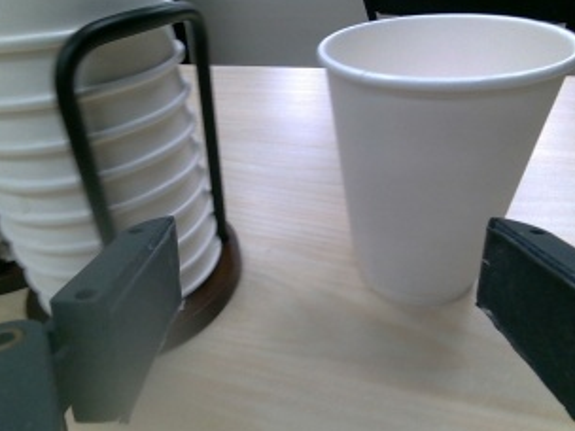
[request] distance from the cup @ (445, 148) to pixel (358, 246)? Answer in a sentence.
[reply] A string stretched from the cup @ (445, 148) to pixel (358, 246) would measure 7 cm.
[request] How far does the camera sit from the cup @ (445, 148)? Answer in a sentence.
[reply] The z-distance from the camera to the cup @ (445, 148) is 13 cm.
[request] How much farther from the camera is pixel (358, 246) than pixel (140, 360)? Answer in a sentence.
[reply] Pixel (358, 246) is farther from the camera than pixel (140, 360) by 11 cm.
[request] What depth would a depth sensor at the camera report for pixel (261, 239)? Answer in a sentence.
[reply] The depth of pixel (261, 239) is 24 cm.
